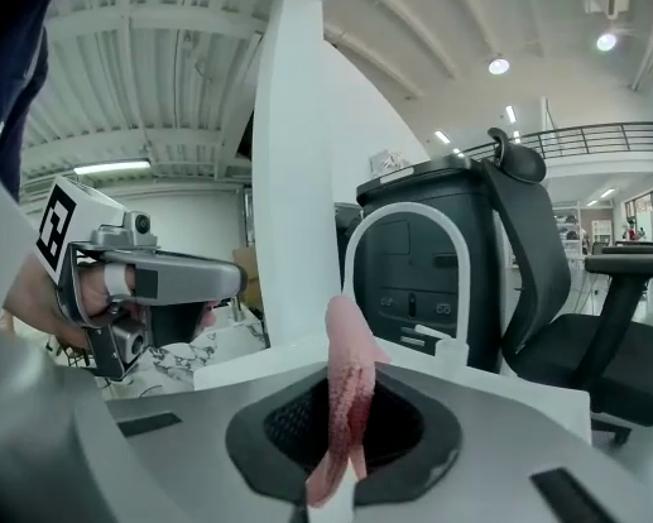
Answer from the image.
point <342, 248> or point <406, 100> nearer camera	point <342, 248>
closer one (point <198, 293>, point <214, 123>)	point <198, 293>
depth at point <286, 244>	0.58 m
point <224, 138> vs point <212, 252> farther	point <212, 252>
